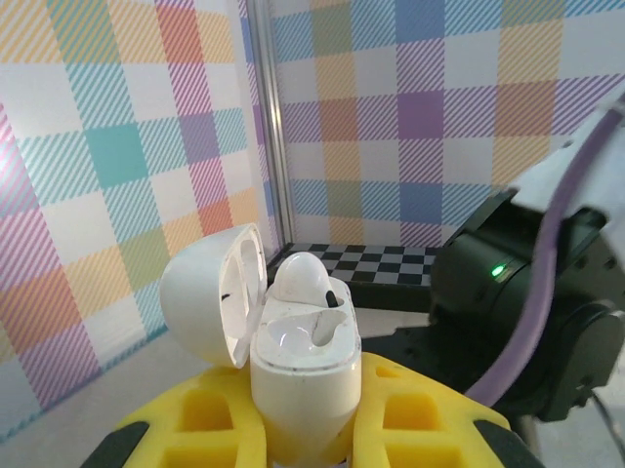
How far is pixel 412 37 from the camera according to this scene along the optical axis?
27.38 inches

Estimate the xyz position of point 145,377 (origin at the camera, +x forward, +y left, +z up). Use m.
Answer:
(0.547, 0.231, -0.205)

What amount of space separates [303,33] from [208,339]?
0.852 meters

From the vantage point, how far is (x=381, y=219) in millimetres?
856

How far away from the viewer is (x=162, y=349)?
1.995 ft

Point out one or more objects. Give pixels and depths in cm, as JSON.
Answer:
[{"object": "white charging case", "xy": [303, 375], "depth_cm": 5.9}]

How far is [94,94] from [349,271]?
49.7 cm

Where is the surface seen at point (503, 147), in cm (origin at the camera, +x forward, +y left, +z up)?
(68.3, -35.2, 15.7)

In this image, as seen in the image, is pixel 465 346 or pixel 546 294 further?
pixel 465 346

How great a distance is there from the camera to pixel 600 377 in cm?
16.2

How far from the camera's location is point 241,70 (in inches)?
31.94

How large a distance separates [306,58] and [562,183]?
733 millimetres

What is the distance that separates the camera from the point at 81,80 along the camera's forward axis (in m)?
0.534

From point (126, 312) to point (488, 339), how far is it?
589mm

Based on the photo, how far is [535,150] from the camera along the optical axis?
25.92 inches

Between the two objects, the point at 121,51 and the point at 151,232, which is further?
the point at 151,232

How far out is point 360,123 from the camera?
80.3 centimetres

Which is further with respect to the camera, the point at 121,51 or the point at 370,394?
the point at 121,51
